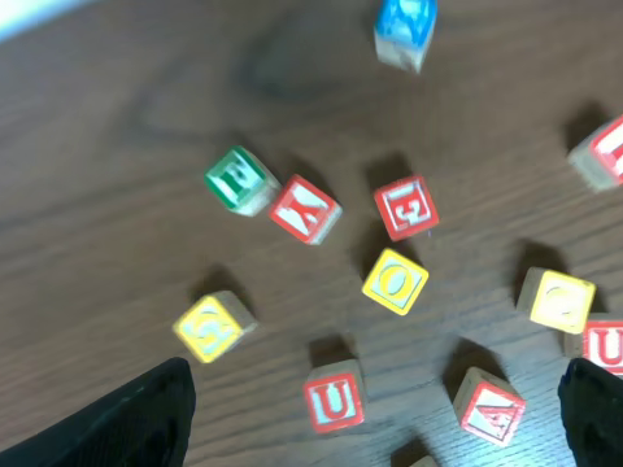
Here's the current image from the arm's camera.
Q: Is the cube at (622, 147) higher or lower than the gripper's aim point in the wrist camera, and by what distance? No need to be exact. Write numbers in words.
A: up: eleven millimetres
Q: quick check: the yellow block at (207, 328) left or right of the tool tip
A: left
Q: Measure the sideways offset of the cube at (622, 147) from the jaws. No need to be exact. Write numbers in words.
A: right: one hundred forty-four millimetres
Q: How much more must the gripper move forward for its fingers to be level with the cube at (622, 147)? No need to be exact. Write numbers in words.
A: one hundred sixty-eight millimetres
